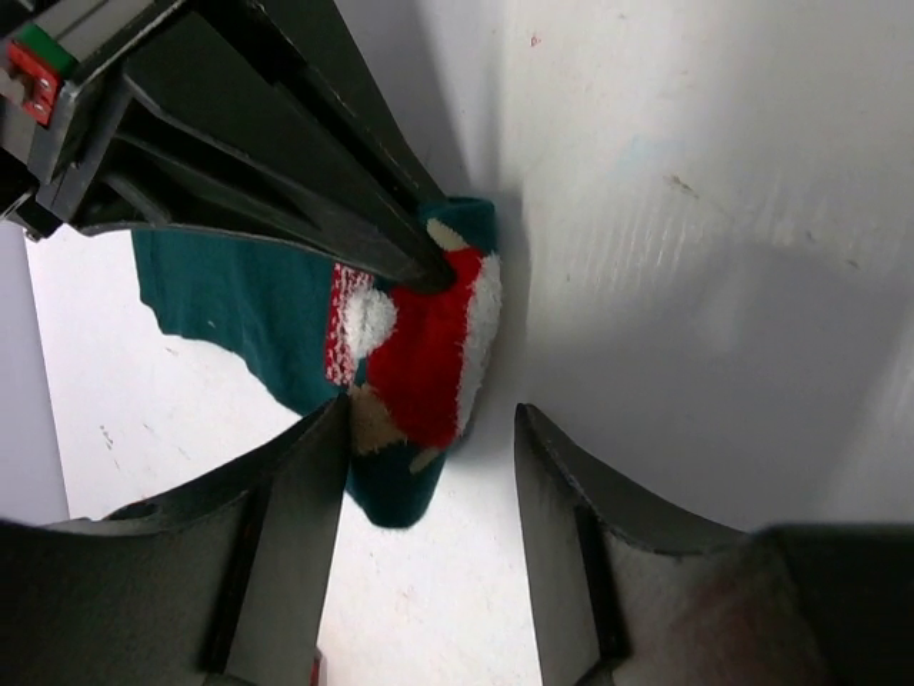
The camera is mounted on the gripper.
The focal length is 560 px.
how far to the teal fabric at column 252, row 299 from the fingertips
About 3.8 inches.
